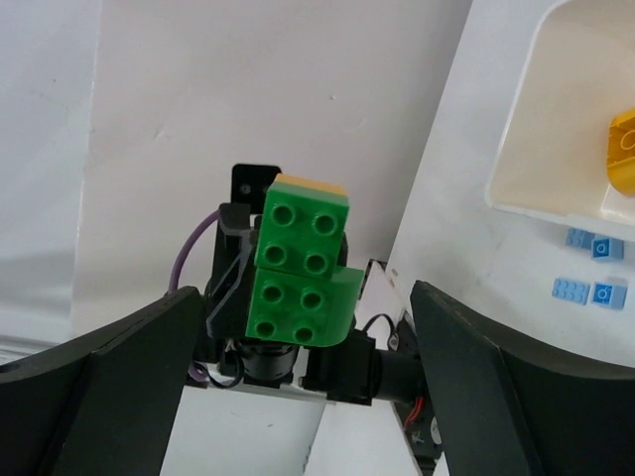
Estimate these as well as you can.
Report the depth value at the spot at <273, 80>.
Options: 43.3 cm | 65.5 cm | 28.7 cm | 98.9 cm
65.5 cm
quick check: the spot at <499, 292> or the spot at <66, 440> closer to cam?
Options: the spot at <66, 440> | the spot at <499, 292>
the spot at <66, 440>
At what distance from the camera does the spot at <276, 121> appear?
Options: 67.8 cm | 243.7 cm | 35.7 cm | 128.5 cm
67.8 cm
